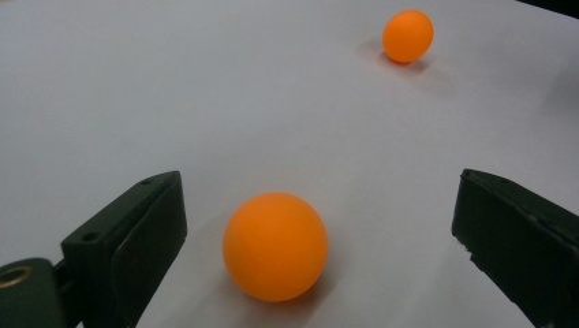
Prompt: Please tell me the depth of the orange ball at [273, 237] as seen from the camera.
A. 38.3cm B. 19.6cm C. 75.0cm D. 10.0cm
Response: D

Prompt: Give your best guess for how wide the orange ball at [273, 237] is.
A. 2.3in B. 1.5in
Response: B

